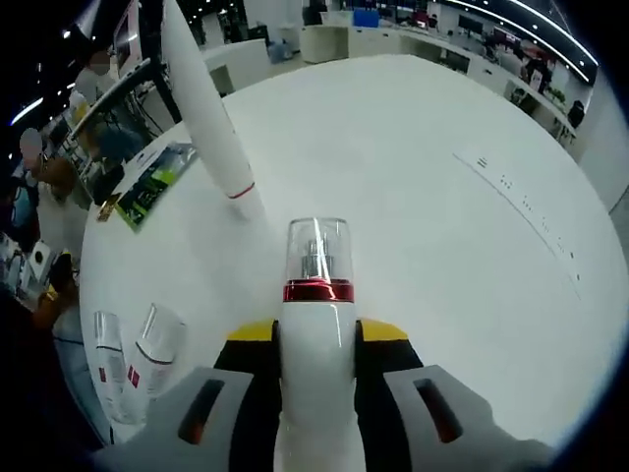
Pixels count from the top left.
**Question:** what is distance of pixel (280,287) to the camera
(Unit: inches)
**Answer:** Close to 5.8 inches.

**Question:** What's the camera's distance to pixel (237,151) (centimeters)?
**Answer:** It's 13.0 centimeters away.

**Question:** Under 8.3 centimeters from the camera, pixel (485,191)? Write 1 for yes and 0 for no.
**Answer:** 0

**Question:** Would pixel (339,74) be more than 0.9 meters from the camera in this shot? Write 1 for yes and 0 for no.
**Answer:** 0

